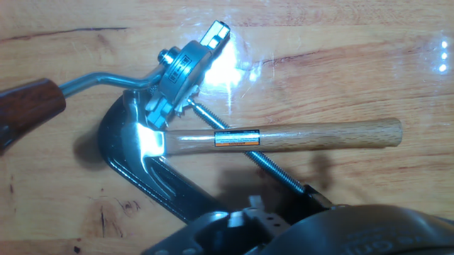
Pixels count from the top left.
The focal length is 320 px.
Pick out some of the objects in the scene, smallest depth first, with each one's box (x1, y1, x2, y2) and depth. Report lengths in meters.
1. metal tool with brown handle: [0, 65, 165, 155], 0.215 m
2. metal tool with brown handle: [122, 118, 402, 157], 0.382 m

